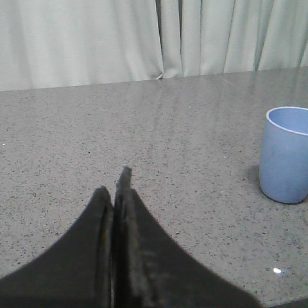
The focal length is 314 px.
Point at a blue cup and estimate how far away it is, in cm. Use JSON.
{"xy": [291, 154], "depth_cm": 35.8}
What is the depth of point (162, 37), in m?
0.80
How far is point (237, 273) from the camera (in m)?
0.31
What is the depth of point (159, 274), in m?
0.06
